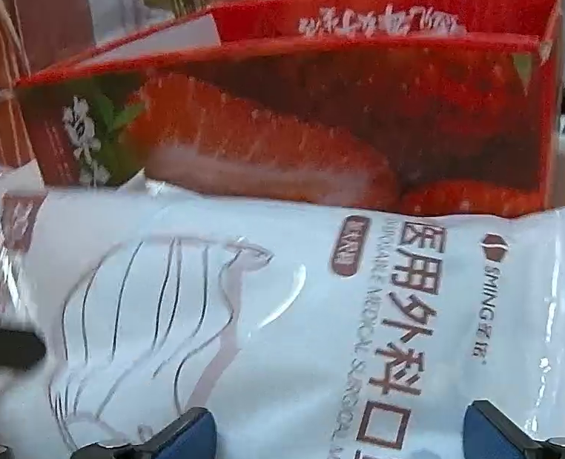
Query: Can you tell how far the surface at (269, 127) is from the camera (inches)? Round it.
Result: About 9 in
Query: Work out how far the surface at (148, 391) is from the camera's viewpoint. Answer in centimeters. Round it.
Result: About 15 cm
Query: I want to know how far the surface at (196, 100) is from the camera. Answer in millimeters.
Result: About 247 mm
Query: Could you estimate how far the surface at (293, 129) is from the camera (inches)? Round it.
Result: About 9 in
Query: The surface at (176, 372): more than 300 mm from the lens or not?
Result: Nope
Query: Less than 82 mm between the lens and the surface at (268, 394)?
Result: Nope
